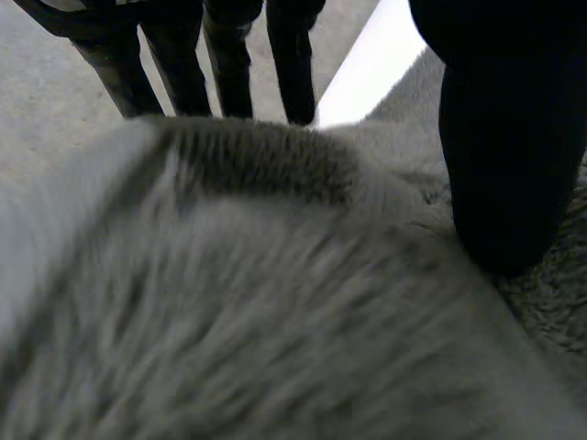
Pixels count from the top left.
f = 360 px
How far is point (55, 100) from me, looking through this camera?
[1] 93 centimetres [2] 46 centimetres [3] 22 centimetres [4] 191 centimetres
2

Say how far point (393, 54) is from point (401, 48).
1 centimetre

What's the camera depth reading for point (342, 38)?
[1] 586 centimetres [2] 272 centimetres [3] 59 centimetres [4] 126 centimetres
3

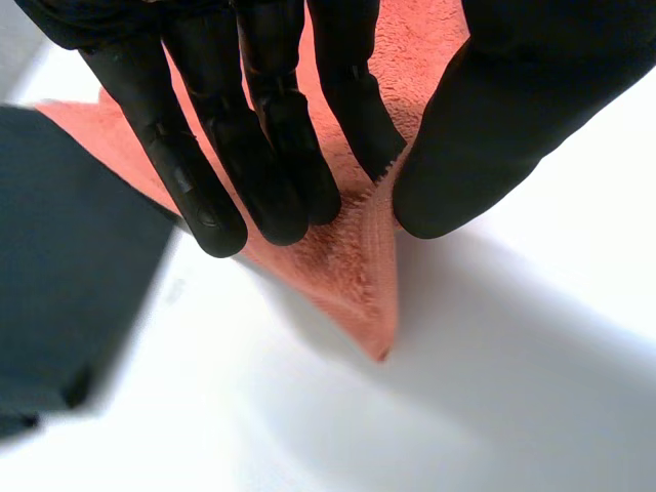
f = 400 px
How far is point (610, 265) from me, looking through this camera?
[1] 18 centimetres [2] 10 centimetres
1

Say how far point (533, 283) is from point (379, 455).
[1] 2 centimetres [2] 5 centimetres [3] 10 centimetres
3

What's the camera depth reading for point (578, 466)?
[1] 73 centimetres [2] 26 centimetres [3] 44 centimetres [4] 16 centimetres
4

